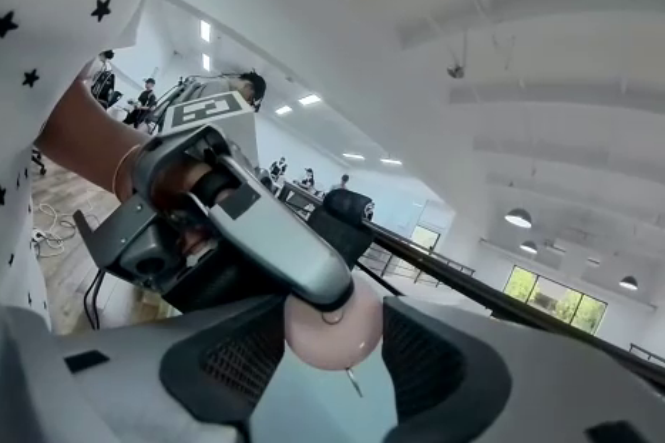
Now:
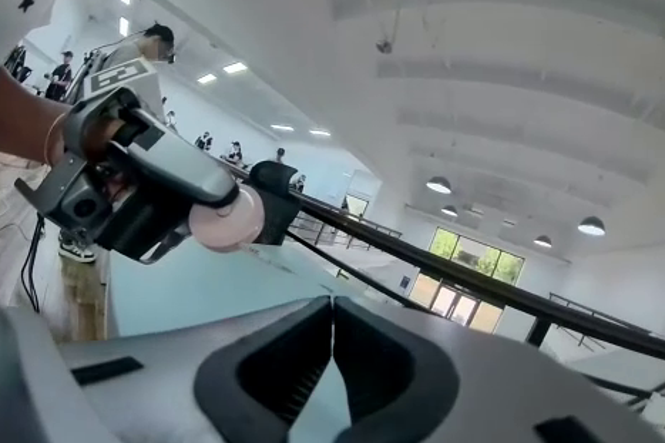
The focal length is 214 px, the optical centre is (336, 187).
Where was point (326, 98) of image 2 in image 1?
[398, 127]
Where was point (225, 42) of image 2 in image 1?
[301, 76]
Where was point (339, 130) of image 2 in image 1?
[412, 159]
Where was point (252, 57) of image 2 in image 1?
[327, 90]
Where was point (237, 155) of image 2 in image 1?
[309, 181]
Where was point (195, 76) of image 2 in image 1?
[273, 107]
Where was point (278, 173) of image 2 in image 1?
[351, 201]
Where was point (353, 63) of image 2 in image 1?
[424, 90]
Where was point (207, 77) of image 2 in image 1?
[283, 109]
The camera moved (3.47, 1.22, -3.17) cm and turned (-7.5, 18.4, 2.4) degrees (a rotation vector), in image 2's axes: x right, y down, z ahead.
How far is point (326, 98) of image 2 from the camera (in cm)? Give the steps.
In image 1: (398, 127)
Lens distortion: small
Corrected for the turn = (398, 127) rotated by (7.5, -18.4, -2.4) degrees = (326, 97)
Shift in y = 97 - 98 = -1 px, too small to triangulate
Estimated depth ≈ 350.4 cm
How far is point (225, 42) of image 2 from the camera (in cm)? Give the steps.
In image 1: (301, 76)
Lens distortion: too large to triangulate
Estimated depth ≈ 197.1 cm
